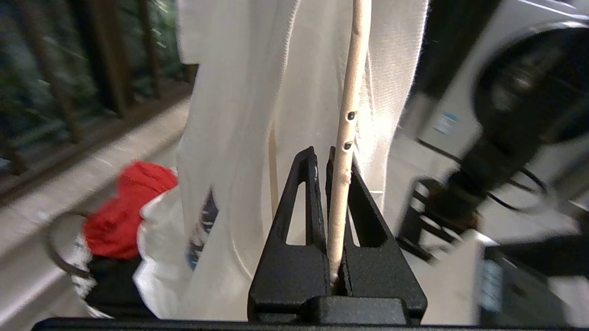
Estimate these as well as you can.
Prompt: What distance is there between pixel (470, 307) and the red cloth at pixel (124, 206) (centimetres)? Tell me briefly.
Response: 60.2 cm or so.

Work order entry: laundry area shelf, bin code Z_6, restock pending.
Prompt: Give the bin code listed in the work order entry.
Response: The bin code is Z_6.

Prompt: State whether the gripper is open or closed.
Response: The gripper is closed around a thin stick.

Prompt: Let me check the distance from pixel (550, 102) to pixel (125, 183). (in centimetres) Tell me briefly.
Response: 74.8 cm or so.

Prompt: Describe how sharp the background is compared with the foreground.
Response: Blurry background, sharper foreground

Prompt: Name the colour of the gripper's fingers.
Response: Black

